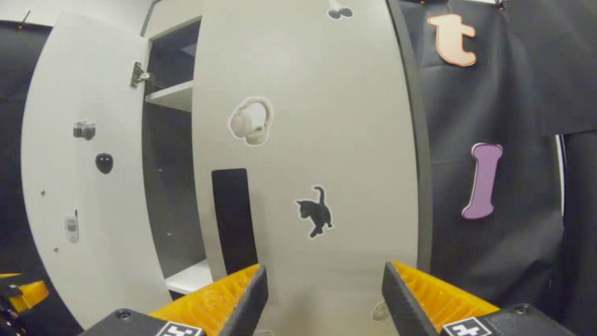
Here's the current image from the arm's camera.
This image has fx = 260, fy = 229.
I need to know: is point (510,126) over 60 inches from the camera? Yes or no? No
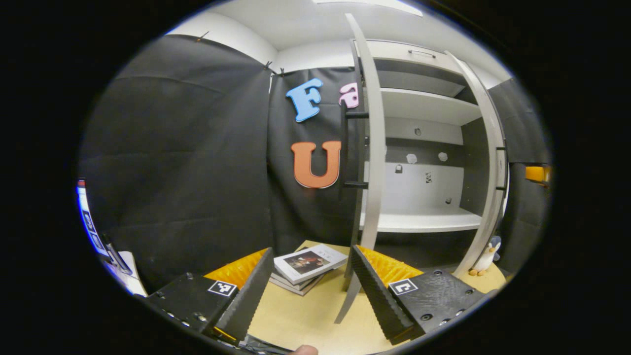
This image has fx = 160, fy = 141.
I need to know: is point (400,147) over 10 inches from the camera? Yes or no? Yes
